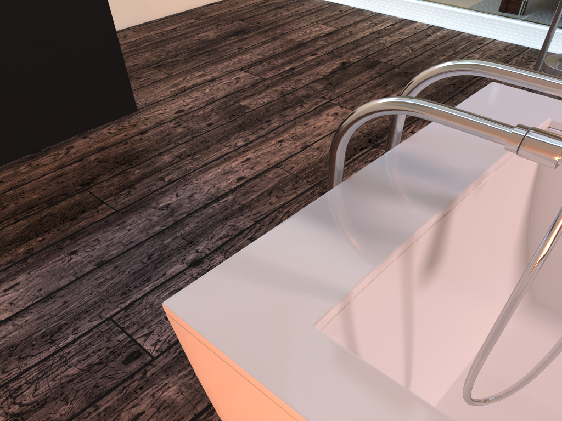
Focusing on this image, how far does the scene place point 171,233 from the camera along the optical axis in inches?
65.3

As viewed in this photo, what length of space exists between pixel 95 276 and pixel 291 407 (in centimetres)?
122

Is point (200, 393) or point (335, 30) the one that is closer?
point (200, 393)

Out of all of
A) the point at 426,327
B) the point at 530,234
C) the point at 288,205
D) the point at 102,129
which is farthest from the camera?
the point at 102,129

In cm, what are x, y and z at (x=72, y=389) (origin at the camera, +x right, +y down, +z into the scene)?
(-53, 40, 123)

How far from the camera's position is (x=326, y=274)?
1.84 ft

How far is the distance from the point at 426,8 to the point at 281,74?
4.17 ft

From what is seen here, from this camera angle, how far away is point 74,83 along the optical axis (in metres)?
2.06

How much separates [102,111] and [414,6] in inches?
87.8

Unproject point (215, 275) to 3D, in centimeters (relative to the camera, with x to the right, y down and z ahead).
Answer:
(-8, 5, 56)

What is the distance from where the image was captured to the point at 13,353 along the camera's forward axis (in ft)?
4.28

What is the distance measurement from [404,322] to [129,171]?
1.53 metres

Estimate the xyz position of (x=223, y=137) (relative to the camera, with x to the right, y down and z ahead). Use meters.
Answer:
(-0.26, -0.41, 2.15)

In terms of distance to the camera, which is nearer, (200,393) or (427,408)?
(427,408)

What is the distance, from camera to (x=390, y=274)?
60 centimetres

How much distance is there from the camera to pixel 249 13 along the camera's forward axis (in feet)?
11.5

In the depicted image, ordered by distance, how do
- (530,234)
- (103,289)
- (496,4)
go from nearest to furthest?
(530,234)
(103,289)
(496,4)

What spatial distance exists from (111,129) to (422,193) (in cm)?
187

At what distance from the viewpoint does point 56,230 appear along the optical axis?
168 cm

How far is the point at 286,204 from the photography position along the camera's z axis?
1770 mm

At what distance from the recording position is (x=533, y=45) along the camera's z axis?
2.89 metres

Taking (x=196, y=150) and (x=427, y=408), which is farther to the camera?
(x=196, y=150)

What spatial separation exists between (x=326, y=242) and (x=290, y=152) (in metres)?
1.48
